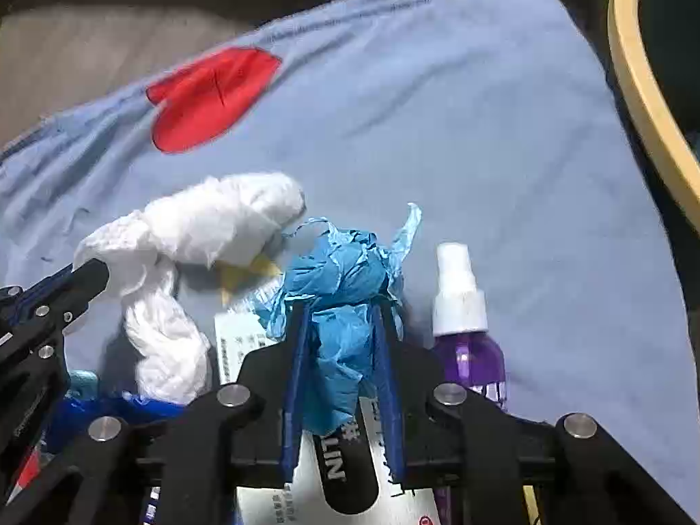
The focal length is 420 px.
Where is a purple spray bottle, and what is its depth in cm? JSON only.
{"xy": [470, 355], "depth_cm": 14.7}
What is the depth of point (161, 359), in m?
0.190
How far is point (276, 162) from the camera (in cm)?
22.2
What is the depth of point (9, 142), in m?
0.712
